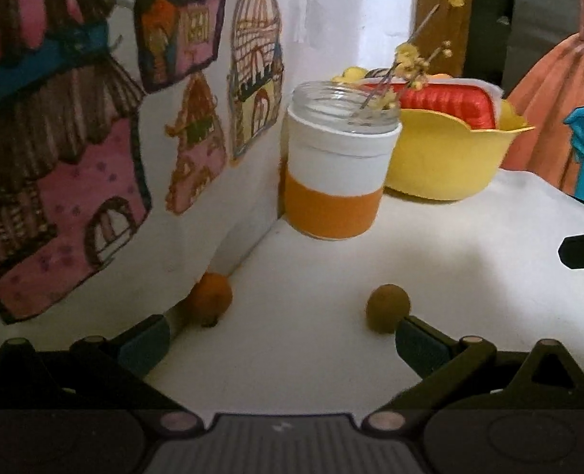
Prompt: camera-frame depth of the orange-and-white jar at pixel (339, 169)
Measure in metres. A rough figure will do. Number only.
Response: 0.23

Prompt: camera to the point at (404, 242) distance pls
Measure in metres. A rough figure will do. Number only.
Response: 0.28

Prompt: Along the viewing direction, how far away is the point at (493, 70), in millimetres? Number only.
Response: 545

